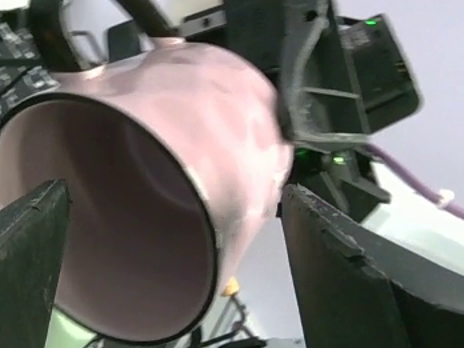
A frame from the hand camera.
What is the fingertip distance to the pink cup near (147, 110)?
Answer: 26mm
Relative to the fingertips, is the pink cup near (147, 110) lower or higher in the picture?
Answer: higher
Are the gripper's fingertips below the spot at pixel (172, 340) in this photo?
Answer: no
